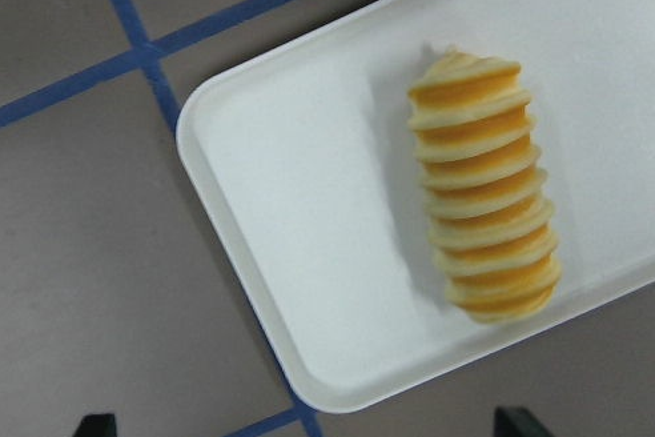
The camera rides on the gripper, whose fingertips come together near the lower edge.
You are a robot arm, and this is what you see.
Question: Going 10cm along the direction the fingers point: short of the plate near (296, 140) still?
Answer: yes

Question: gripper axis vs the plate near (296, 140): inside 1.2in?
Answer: no

